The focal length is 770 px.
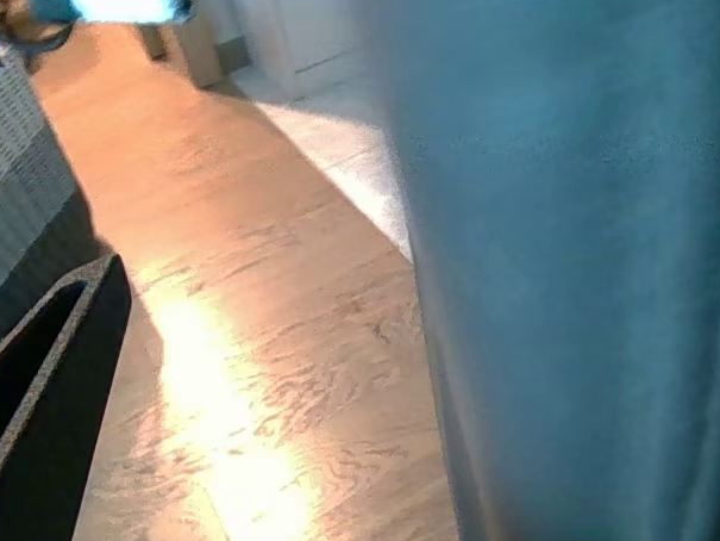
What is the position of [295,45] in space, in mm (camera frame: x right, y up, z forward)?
(-134, 471, 1639)

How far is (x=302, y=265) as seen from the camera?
1.261 m

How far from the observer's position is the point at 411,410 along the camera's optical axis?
986 mm

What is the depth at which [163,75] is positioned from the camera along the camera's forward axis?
6.427 ft

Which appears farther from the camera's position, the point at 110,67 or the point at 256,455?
the point at 110,67

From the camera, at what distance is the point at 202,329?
1.194m

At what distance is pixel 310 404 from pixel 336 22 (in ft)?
3.079

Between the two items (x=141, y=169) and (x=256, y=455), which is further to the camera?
(x=141, y=169)

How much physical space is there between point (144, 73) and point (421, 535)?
1.536m

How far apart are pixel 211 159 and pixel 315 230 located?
0.383 m

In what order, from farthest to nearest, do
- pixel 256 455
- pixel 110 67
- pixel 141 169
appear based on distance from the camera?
pixel 110 67 → pixel 141 169 → pixel 256 455

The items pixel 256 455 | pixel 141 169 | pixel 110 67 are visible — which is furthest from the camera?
pixel 110 67

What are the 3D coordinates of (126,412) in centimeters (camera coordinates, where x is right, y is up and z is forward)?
(-33.0, -20.4, 108.1)

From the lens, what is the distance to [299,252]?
1290 millimetres

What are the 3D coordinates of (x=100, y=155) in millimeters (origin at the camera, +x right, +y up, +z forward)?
(-572, 250, 1709)

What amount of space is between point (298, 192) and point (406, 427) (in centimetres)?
59.9

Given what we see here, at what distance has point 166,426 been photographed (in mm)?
1054

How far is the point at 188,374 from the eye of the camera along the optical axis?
1.126m

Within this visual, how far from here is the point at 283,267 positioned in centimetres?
127.2

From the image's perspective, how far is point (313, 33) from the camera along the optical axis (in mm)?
1643

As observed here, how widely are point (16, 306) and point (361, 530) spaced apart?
693mm

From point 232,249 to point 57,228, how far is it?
0.951 ft
